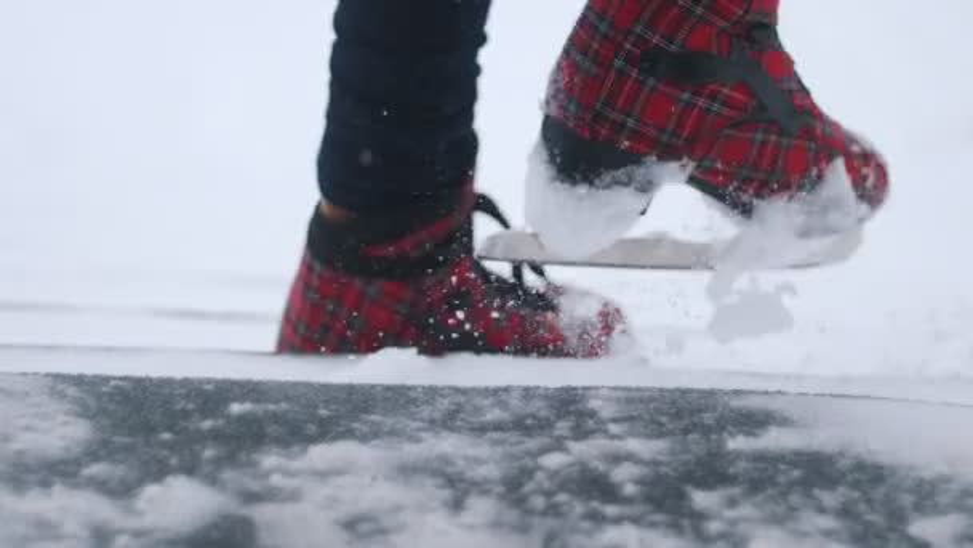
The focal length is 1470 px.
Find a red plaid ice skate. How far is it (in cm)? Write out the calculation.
Location: (429, 294)
Endpoints: (298, 274), (621, 322)
Size in the image = √((621 - 298)² + (322 - 274)²) = 327 px
Physical size ≈ 22.5 cm
Distance = focal length · physical size / size in the image = 1470 · 22.5 / 327 = 101.1 cm
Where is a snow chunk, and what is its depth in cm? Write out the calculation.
Location: (591, 204)
Endpoints: (527, 217), (685, 178)
Size in the image = √((685 - 527)² + (217 - 178)²) = 163 px
Physical size ≈ 12.1 cm
Distance = focal length · physical size / size in the image = 1470 · 12.1 / 163 = 109.1 cm
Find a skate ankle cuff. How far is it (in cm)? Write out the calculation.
Location: (396, 239)
Endpoints: (308, 252), (471, 228)
Size in the image = √((471 - 308)² + (252 - 228)²) = 165 px
Physical size ≈ 11.1 cm
Distance = focal length · physical size / size in the image = 1470 · 11.1 / 165 = 98.9 cm
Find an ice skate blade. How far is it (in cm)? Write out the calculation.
Location: (666, 253)
Endpoints: (477, 253), (852, 253)
Size in the image = 852 - 477 = 375 px
Physical size ≈ 31.2 cm
Distance = focal length · physical size / size in the image = 1470 · 31.2 / 375 = 122.3 cm
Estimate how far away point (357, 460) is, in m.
0.801
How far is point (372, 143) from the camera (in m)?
0.939
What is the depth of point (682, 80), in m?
1.038
